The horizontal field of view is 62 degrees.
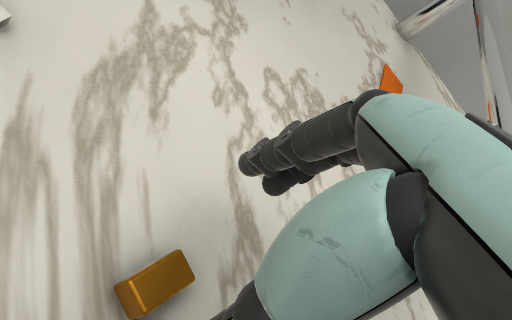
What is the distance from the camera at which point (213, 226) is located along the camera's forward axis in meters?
0.222

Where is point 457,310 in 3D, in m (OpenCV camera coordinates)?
(0.029, 0.021, 0.060)

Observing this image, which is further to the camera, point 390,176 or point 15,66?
point 15,66

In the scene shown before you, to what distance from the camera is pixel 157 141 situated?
21.9cm

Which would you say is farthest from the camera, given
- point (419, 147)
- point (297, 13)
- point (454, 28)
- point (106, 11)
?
point (454, 28)

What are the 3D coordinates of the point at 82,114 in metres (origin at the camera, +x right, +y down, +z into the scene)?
(-0.079, -0.021, 0.195)

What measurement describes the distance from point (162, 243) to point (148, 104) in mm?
74

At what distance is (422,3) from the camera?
2.511 ft

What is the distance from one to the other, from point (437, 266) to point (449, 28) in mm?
823

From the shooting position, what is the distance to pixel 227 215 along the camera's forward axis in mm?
232

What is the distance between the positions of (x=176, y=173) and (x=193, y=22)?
114 mm

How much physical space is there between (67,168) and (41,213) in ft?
0.075

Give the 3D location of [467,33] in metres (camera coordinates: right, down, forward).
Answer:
(0.383, -0.229, 0.772)

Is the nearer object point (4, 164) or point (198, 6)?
point (4, 164)

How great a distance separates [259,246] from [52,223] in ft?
0.367

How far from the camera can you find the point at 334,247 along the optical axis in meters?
0.077

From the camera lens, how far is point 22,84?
7.11 inches

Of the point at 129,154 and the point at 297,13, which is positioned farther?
the point at 297,13

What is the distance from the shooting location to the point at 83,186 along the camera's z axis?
0.182m

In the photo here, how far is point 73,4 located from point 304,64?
0.646 feet

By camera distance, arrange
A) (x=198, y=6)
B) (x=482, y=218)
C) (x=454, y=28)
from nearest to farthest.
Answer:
(x=482, y=218), (x=198, y=6), (x=454, y=28)

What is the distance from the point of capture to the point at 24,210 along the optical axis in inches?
6.36

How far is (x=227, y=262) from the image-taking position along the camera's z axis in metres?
0.219
